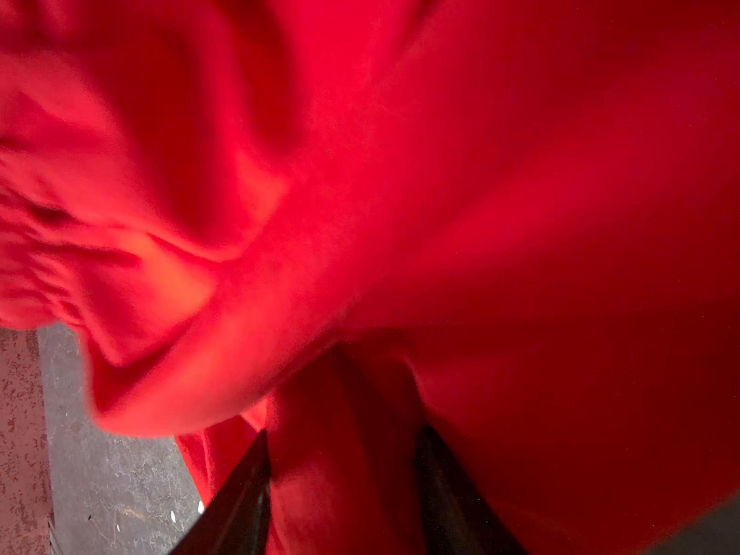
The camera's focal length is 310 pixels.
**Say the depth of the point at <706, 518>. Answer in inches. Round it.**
3 in.

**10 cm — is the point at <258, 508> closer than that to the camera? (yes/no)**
Yes.

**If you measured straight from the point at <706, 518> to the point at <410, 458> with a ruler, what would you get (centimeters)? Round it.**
6 cm.

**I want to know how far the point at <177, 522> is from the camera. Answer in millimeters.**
206 mm.

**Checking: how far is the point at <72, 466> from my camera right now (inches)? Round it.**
15 in.

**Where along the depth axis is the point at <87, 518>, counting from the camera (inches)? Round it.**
14 in.

